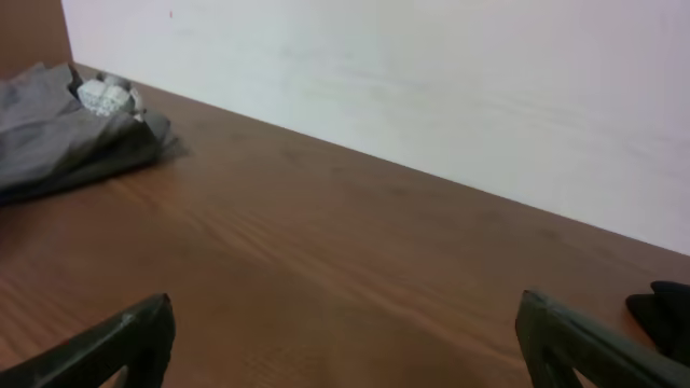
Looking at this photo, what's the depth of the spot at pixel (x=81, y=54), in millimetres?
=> The camera is 881 millimetres from the spot at pixel (x=81, y=54).
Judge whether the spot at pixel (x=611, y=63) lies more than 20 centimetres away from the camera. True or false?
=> true
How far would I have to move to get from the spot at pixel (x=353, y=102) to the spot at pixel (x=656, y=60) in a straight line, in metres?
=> Best guess: 0.418 metres.
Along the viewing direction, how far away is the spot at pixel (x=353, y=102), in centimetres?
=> Somewhere near 62.2 centimetres.
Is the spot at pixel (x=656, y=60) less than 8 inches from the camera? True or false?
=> false
